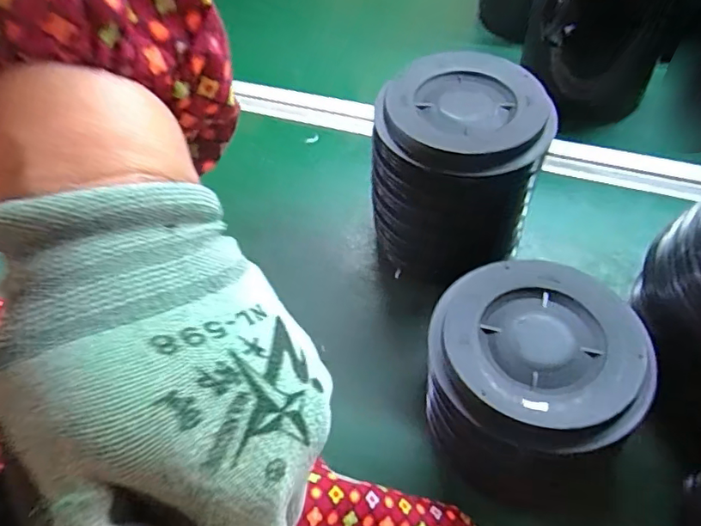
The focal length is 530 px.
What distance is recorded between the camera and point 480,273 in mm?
339

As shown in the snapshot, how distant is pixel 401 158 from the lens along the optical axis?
0.352 m

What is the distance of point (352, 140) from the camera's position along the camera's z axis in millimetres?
552

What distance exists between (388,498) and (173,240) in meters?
0.208

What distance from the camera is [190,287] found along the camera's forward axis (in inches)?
5.52

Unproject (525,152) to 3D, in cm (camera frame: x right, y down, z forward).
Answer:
(11.2, -7.0, 34.1)

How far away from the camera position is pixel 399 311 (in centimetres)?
43.7

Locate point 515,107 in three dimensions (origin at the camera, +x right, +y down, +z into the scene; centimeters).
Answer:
(11.3, -10.7, 36.6)

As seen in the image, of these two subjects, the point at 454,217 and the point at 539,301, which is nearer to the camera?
the point at 539,301

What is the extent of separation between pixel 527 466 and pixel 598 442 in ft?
0.325

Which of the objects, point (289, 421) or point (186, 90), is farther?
point (186, 90)

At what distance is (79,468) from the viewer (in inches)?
4.53

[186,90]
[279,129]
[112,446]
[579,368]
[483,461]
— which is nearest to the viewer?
[112,446]

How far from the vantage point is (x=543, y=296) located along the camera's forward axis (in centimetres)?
32.5

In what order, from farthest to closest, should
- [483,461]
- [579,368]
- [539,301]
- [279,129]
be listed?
1. [279,129]
2. [483,461]
3. [539,301]
4. [579,368]

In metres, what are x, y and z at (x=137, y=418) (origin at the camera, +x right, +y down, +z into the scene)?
(-0.046, 0.034, 0.116)

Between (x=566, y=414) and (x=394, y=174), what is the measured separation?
18.7 centimetres

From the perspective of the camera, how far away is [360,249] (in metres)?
0.477

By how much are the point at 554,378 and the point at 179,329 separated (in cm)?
22.8

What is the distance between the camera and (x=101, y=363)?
12.0 centimetres

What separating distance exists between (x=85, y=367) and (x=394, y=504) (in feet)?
0.712

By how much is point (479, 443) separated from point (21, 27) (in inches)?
13.66

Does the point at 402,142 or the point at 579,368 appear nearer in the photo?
the point at 579,368
